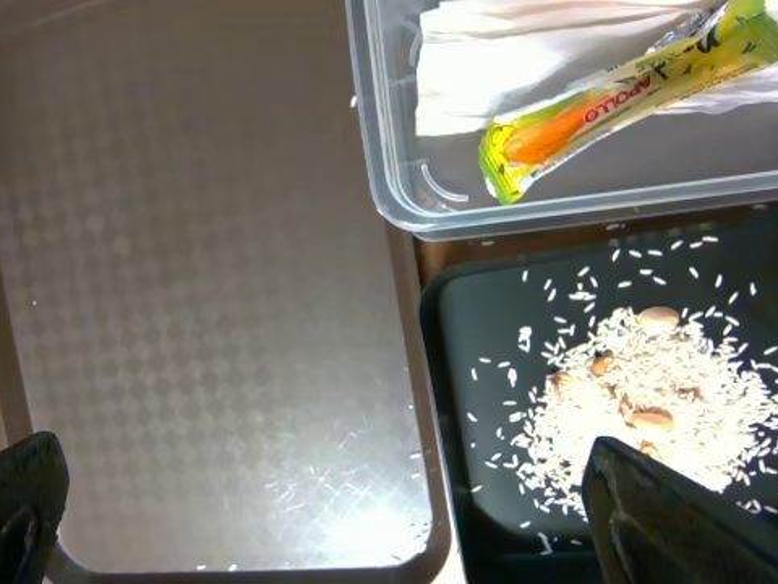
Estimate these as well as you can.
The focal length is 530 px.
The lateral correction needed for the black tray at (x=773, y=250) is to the right.
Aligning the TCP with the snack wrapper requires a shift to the right.
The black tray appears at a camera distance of 25 cm.
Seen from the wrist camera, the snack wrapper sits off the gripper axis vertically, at 8 cm up.
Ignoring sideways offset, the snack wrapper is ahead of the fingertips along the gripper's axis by 18 cm.
